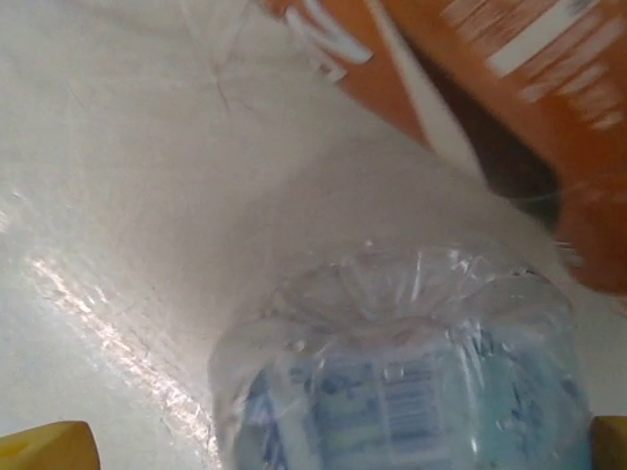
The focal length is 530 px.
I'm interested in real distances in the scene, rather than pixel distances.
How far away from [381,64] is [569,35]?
0.89 inches

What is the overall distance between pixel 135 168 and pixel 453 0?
8.2 centimetres

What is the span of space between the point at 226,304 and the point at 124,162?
0.129 feet

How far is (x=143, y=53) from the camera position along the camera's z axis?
113mm

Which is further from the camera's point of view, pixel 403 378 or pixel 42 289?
pixel 42 289

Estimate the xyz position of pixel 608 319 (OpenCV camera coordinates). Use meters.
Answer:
(0.069, 0.020, 0.121)

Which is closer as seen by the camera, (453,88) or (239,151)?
(453,88)

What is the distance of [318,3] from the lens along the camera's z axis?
0.067 meters

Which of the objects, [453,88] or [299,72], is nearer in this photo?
[453,88]

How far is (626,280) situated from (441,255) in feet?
0.133

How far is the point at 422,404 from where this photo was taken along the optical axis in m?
0.072

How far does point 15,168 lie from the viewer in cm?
12.1

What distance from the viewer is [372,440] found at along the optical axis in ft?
0.238

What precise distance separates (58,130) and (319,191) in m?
0.059

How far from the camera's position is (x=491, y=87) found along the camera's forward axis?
0.066 meters

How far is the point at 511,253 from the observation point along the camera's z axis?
11.9 centimetres

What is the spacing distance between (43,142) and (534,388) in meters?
0.110

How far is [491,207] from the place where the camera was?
0.382ft

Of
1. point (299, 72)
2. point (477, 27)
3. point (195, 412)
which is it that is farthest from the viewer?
point (195, 412)

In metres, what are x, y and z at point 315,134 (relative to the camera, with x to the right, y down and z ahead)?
(0.001, -0.022, 0.115)

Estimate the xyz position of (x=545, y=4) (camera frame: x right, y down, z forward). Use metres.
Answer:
(0.026, -0.026, 0.059)

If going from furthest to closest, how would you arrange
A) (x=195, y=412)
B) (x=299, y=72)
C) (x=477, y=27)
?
(x=195, y=412) > (x=299, y=72) > (x=477, y=27)

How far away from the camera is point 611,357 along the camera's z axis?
123 mm
